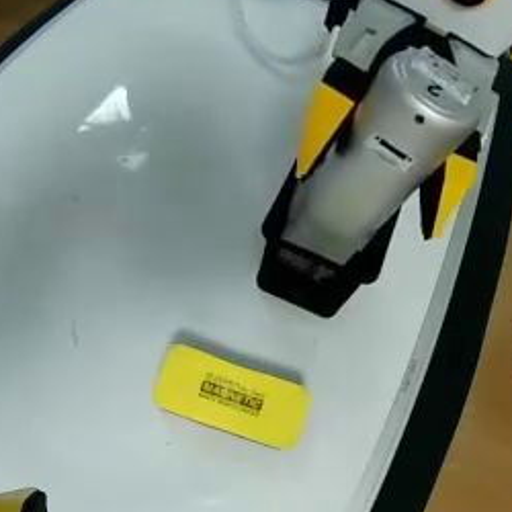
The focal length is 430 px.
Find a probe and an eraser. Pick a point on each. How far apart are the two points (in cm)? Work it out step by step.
Probe: at (404, 119), depth ≈ 16.2 cm
Eraser: at (230, 396), depth ≈ 30.2 cm
Difference across the image ≈ 16.6 cm
Depth difference = 30.2 − 16.2 = 14.0 cm
Straight-line distance = √(difference across the image² + depth difference²) = √(16.6² + 14.0²) = 21.7 cm
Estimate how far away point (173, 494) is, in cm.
29.9
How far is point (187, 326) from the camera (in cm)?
33.8
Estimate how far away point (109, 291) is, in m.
0.335
